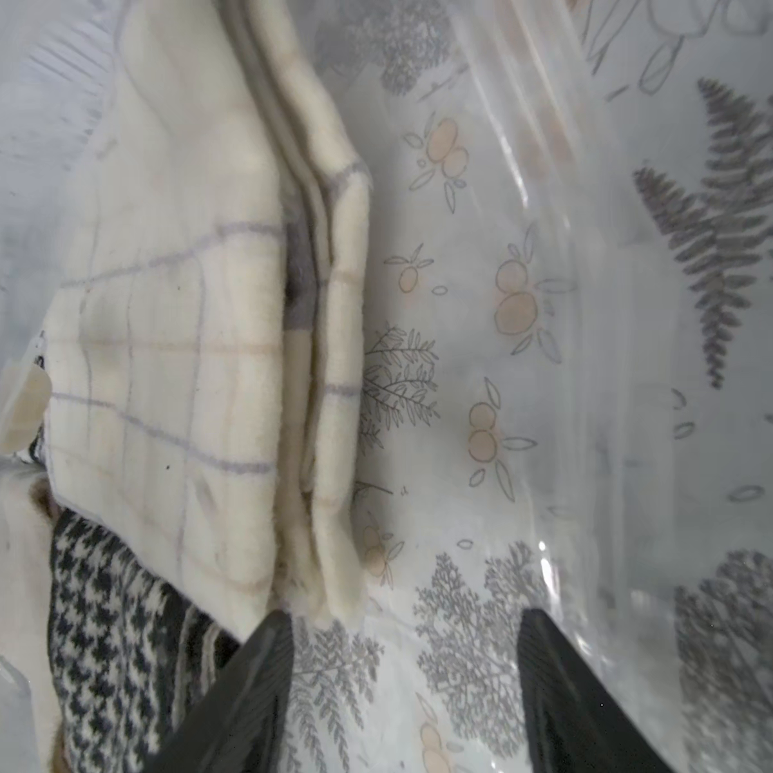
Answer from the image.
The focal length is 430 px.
**Which way in the onboard image, up or down, gets the tool pointing at the scarf at 193,336?**
up

**How far does the TCP still need to travel forward to reach the level of the houndstooth textile at 100,636? Report lengths in meters. No need to be exact.**
0.09m

**Up or down in the image to point at the houndstooth textile at 100,636?**
down

**In order to align with the scarf at 193,336, should the arm translate left or right?**
left

**For the next grasp on the houndstooth textile at 100,636, shift left or shift right?**
left

